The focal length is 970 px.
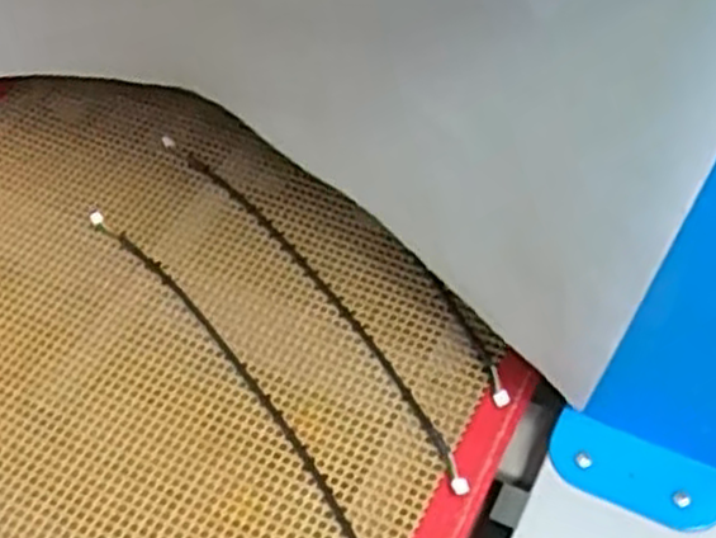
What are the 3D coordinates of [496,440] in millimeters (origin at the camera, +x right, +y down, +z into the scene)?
(63, 79, 441)

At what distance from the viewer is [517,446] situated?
460 millimetres

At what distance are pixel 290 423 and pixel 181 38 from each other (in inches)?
7.76

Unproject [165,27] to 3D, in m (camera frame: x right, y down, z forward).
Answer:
(-0.094, -0.118, 0.479)

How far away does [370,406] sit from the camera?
46.1 centimetres

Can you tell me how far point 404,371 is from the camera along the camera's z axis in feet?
1.551

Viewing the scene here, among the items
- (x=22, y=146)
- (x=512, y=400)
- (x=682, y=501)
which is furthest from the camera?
(x=22, y=146)

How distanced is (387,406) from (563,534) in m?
0.103

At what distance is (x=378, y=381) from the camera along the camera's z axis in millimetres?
470

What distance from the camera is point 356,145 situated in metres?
0.445

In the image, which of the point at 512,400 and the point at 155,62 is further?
the point at 155,62

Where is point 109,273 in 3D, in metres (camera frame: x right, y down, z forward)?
(-0.134, 0.002, 0.520)

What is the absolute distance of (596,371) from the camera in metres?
0.395

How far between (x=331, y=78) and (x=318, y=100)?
21 mm

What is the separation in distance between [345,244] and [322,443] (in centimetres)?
12.5

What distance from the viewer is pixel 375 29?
1.245 feet

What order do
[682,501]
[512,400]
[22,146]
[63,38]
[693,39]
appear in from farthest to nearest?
[22,146]
[63,38]
[512,400]
[682,501]
[693,39]

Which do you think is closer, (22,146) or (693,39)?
(693,39)

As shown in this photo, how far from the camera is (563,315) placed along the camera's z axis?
39.4cm

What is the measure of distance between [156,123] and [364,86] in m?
0.188

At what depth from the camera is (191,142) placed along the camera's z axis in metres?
0.560

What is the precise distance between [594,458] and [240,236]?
0.732 ft

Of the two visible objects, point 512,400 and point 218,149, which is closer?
point 512,400
